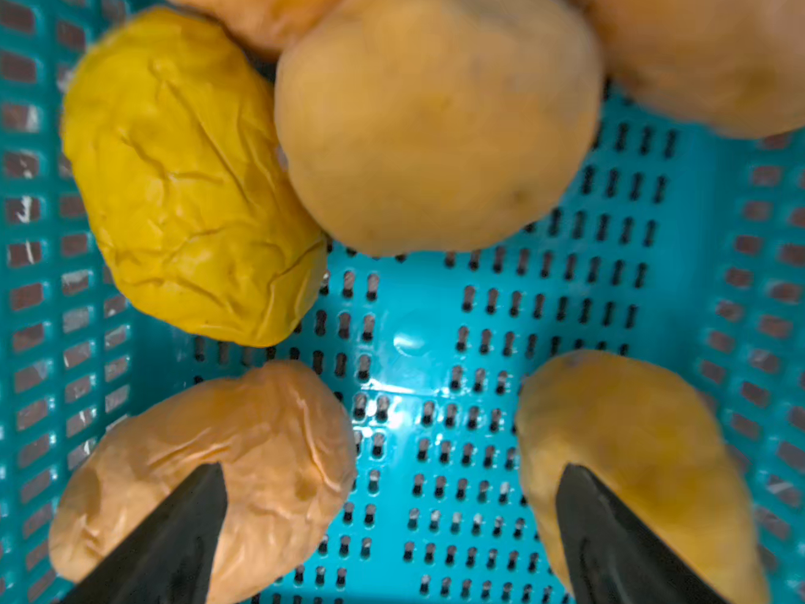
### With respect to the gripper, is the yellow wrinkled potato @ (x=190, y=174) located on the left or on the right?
Left, as far as I can tell.

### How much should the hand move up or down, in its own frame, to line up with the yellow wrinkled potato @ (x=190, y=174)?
Shift 6 cm up.

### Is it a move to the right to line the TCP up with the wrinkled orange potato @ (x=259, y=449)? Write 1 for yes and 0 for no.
0

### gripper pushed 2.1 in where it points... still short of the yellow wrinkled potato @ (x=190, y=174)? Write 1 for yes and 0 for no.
0

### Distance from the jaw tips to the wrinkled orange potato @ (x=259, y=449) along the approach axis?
About 2 cm, forward only.

